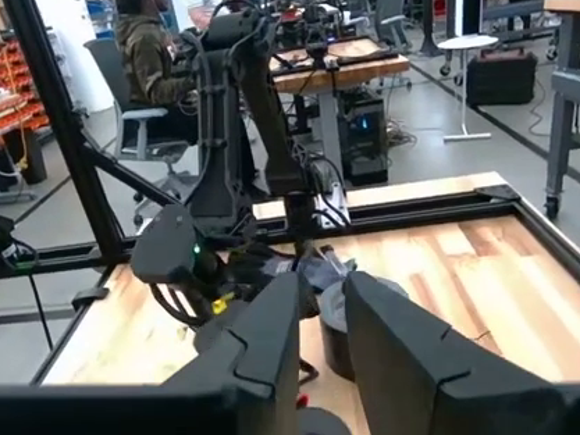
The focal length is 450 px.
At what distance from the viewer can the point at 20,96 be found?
3.687 metres

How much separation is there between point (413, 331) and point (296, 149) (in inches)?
26.55

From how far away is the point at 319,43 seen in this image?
2.402 m

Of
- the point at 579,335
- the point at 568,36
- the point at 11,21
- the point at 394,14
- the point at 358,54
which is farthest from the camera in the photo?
the point at 394,14

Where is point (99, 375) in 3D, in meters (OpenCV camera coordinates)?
(-0.253, 0.210, 0.585)

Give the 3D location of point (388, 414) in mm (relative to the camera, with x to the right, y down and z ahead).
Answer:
(16, 33, 75)

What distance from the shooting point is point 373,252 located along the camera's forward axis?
75.4 centimetres

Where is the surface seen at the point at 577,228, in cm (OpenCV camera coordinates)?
(131.4, 5.1, 208.6)

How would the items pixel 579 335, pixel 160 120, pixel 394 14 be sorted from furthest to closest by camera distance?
pixel 394 14 → pixel 160 120 → pixel 579 335

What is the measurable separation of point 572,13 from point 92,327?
203.5 centimetres

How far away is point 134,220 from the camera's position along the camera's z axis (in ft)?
9.563

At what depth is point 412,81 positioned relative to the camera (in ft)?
17.192

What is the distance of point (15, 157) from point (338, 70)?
3095 mm

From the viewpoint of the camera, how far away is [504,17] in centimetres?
473.5

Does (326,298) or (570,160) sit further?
(570,160)

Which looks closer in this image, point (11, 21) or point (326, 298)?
point (326, 298)

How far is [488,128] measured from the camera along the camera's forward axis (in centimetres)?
348.0

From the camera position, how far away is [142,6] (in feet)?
8.158

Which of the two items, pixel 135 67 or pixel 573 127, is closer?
pixel 573 127

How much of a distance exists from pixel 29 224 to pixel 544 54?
16.605ft

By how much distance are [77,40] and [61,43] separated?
0.180m

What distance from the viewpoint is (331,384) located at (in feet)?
1.694

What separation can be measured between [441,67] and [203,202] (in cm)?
546.9
